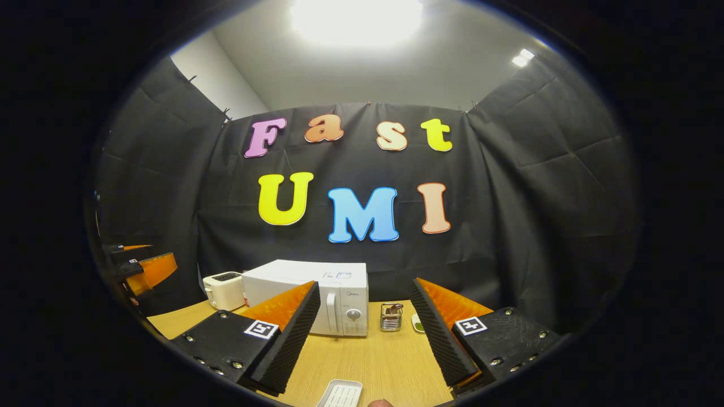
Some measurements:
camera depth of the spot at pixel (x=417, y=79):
1.65 m
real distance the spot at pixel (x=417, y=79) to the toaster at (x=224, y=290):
2.74 m
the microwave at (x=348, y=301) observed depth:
0.45 m
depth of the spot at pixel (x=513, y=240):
0.64 m
